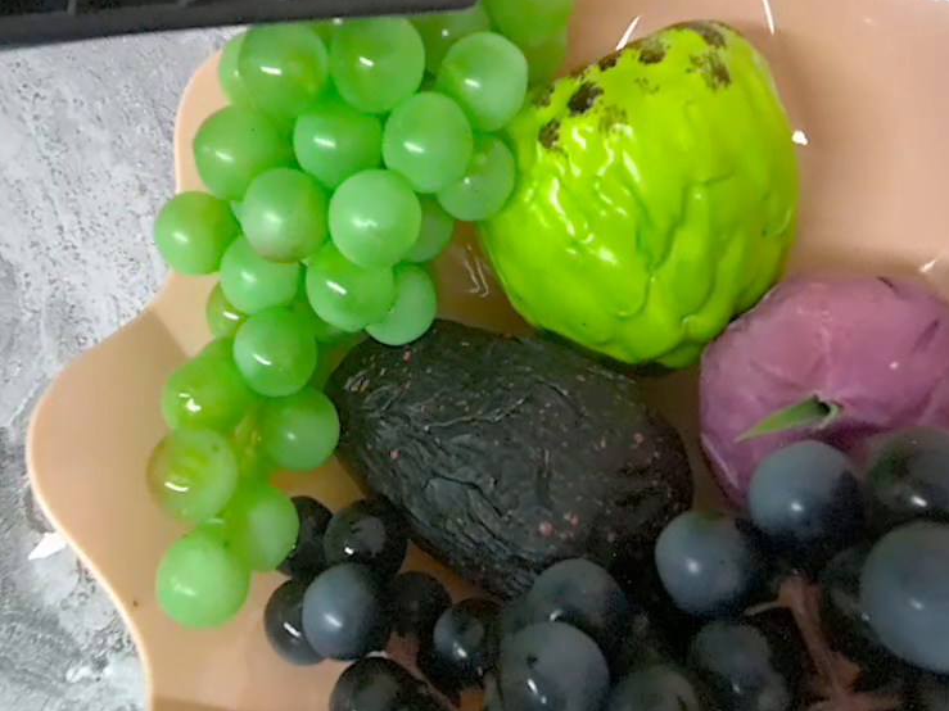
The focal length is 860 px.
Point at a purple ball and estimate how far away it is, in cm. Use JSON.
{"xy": [846, 361], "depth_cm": 16.4}
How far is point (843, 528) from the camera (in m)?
0.14
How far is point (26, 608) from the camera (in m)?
0.25
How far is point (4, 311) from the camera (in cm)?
29.7
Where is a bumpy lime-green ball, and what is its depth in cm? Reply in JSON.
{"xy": [641, 232], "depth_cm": 17.4}
